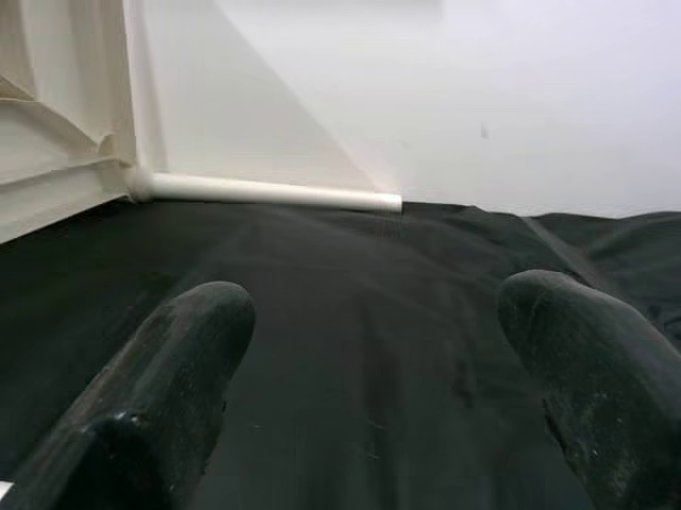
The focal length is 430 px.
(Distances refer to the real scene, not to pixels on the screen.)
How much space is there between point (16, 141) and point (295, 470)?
433mm

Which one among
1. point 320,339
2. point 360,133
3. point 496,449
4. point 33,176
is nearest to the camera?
point 496,449

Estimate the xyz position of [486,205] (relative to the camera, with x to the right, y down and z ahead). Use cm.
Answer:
(20.7, -6.3, 60.8)

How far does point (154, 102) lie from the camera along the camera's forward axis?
62.4 centimetres

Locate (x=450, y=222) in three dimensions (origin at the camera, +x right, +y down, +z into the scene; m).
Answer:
(0.137, -0.034, 0.536)

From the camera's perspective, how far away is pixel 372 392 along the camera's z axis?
212 mm

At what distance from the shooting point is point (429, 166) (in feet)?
1.977

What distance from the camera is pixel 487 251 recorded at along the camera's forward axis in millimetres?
434

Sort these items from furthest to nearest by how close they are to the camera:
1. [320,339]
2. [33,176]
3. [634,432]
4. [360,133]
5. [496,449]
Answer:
1. [360,133]
2. [33,176]
3. [320,339]
4. [496,449]
5. [634,432]

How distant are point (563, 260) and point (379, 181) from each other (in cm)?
27.9

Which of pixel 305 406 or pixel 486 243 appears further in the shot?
pixel 486 243

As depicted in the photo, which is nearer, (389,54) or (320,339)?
(320,339)

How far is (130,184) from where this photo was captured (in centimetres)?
60.5

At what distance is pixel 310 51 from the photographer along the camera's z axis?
1.882 feet

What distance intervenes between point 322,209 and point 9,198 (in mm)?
341

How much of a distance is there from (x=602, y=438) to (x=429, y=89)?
0.563 meters

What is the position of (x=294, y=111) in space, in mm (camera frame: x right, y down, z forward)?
(-65, -195, 603)

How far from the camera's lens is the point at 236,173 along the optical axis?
2.111 ft

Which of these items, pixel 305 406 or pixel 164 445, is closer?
pixel 164 445

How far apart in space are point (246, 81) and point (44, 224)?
31.3 cm

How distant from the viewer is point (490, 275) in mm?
366

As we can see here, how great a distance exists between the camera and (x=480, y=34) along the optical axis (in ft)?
1.770

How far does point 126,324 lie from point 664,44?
0.641m
